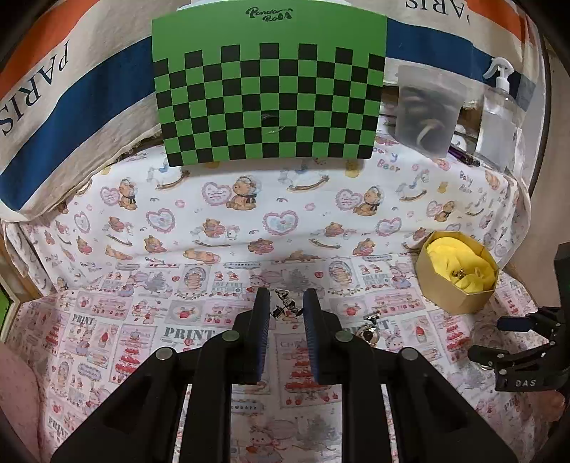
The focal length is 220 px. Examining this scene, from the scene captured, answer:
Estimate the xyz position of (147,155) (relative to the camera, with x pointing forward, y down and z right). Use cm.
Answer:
(18.8, -8.8, -14.5)

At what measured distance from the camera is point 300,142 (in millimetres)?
159

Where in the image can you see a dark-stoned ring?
[369,333]

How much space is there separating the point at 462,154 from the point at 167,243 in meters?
0.412

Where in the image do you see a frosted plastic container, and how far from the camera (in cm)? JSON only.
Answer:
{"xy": [426, 114], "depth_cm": 18.1}

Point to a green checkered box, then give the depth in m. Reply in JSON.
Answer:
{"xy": [269, 96], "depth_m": 0.132}

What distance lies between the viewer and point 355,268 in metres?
0.260

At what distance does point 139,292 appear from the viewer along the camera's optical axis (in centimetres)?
22.4

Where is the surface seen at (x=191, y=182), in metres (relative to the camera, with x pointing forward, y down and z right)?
(0.192, -0.053, -0.088)

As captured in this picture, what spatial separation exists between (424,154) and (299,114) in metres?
0.159

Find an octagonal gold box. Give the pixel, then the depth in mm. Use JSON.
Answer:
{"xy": [458, 272], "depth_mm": 218}

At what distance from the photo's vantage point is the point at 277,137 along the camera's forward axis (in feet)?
0.509

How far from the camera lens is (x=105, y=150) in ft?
0.545

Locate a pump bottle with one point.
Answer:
[499, 114]

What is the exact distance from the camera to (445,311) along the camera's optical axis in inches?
7.89

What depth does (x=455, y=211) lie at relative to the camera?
0.240m

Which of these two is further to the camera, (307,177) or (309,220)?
(309,220)

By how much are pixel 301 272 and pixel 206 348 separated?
7.42 inches

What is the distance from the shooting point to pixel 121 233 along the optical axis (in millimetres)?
222

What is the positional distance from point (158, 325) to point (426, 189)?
13.39 inches

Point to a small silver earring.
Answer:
(283, 307)

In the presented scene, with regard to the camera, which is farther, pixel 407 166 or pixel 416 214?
pixel 416 214

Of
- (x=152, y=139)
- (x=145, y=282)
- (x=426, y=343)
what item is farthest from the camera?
(x=145, y=282)
